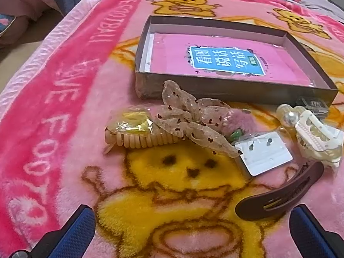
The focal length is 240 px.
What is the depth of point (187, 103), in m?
0.252
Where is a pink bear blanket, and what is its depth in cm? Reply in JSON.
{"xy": [36, 144], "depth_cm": 24.0}
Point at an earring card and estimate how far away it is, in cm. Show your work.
Position in the image: (263, 152)
Edge pixels: (257, 135), (271, 169)
Apparent span = √((271 - 257)² + (169 - 135)²) = 37 px
Real span ≈ 4.0 cm
Distance = focal length × real span / apparent span = 240 × 4.0 / 37 = 25.9 cm
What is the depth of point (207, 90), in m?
0.301
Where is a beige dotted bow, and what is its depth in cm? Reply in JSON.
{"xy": [192, 121], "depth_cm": 24.9}
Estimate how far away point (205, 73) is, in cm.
35.6
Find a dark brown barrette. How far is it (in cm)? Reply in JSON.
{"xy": [281, 193], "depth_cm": 20.7}
